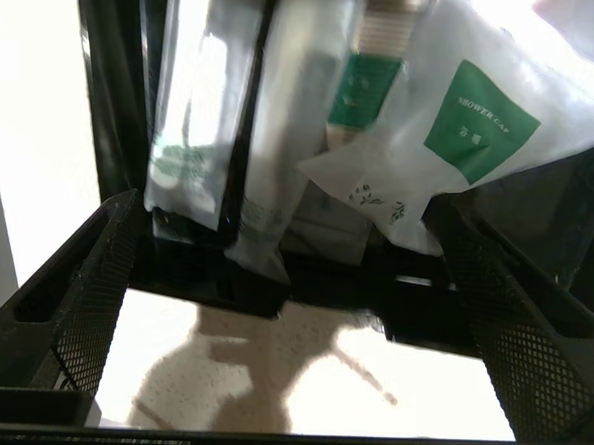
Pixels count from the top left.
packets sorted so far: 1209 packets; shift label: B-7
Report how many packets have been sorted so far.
1209 packets

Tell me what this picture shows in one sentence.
A gripper's dark fingers frame a black tray of packaged toiletries on a pale surface, including a white packet with a green label reading "SHOWER CAP".

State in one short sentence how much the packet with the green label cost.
I can't tell its price from the photo.

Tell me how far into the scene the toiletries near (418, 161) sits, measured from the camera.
About 14.1 cm.

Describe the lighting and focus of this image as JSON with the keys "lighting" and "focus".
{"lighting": "bright and overexposed in places, with dark shadows", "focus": "slightly soft"}

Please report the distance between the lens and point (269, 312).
About 16.3 cm.

